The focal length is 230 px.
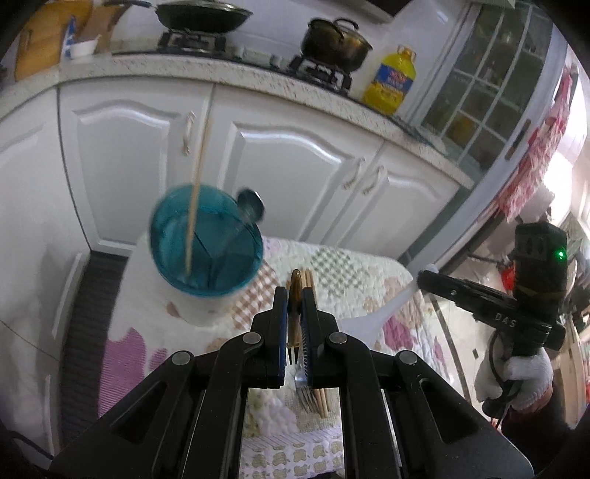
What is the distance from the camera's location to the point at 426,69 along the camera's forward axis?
76.2 cm

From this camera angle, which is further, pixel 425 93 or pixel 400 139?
pixel 425 93

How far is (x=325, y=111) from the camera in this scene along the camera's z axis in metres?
0.434

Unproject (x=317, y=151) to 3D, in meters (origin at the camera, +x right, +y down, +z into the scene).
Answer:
(0.063, -0.223, 0.535)

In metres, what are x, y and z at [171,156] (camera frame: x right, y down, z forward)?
(-0.296, -0.207, 0.474)

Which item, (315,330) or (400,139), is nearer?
(315,330)

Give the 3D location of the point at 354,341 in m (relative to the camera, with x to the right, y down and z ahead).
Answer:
(0.023, 0.037, 0.077)

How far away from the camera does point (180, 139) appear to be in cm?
44.4

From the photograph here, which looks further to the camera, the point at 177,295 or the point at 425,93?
the point at 425,93

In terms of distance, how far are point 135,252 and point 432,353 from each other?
1.903ft

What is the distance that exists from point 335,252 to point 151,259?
0.343m

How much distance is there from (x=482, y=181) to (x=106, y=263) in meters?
1.502

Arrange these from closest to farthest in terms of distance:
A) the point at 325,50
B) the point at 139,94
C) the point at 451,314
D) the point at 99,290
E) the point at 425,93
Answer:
the point at 139,94 → the point at 325,50 → the point at 99,290 → the point at 425,93 → the point at 451,314

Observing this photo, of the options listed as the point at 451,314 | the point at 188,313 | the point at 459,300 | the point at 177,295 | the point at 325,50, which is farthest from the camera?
the point at 451,314

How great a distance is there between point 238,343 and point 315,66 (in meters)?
0.840

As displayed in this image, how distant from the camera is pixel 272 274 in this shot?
0.367 meters

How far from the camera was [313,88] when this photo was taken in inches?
15.43

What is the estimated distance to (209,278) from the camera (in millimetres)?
226

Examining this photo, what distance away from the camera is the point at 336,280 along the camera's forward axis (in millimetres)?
407

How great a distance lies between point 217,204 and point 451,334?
5.400 ft

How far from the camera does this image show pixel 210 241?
25.8cm

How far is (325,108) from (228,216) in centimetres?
34.2

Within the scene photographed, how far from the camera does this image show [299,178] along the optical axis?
0.591 metres
